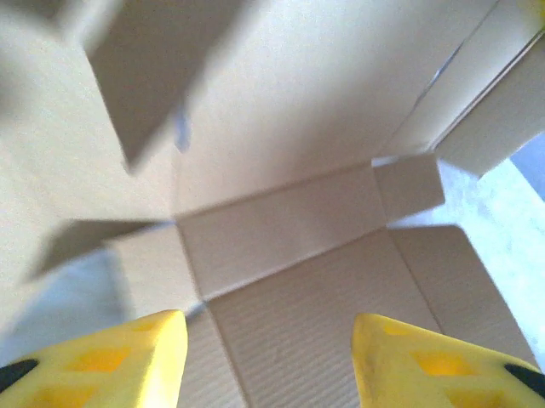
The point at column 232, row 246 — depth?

20.6 cm

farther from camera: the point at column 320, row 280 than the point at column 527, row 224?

nope

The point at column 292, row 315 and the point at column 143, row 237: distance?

9.9 cm

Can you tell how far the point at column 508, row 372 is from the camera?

6.1 cm

